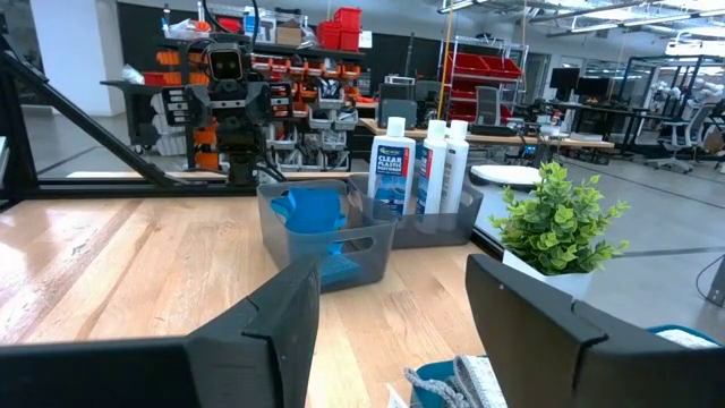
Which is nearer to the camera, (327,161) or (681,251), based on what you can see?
(327,161)

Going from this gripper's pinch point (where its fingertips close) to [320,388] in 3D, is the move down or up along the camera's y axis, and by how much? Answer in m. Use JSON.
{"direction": "down", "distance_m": 0.127}

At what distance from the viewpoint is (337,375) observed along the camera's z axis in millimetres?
309

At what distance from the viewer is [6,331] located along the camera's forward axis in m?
0.33

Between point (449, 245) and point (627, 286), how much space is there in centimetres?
227.8

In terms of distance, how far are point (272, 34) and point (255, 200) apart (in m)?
1.81

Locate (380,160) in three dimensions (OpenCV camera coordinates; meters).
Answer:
(0.023, -0.073, 0.579)

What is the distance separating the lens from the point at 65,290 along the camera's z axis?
15.41 inches

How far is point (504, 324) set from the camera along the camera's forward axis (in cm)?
8.5

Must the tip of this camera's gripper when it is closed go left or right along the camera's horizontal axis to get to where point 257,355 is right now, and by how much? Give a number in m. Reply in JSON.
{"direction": "left", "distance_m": 0.027}

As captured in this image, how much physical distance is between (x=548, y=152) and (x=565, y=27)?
9.201ft

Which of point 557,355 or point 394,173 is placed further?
point 394,173

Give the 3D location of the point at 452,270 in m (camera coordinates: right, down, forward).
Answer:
(0.119, 0.086, 0.500)

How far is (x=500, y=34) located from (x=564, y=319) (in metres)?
5.42

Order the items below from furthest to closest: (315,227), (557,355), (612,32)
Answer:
1. (612,32)
2. (315,227)
3. (557,355)

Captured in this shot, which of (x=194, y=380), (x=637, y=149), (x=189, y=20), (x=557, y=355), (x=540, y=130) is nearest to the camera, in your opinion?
(x=194, y=380)

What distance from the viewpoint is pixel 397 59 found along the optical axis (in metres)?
4.42

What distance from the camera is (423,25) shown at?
14.287ft

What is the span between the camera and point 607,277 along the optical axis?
2.34m

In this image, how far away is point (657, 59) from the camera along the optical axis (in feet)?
15.51

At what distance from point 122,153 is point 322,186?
14.56 inches

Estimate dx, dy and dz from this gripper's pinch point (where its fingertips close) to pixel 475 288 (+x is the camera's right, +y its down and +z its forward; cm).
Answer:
(2.0, 0.4, -0.9)

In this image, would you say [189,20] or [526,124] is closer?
[189,20]

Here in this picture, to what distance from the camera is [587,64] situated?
486.7 cm

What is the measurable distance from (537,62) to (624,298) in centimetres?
366.4

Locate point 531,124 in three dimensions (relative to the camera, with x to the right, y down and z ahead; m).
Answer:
(1.232, -0.613, 2.704)

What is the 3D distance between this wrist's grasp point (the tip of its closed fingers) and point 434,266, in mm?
411
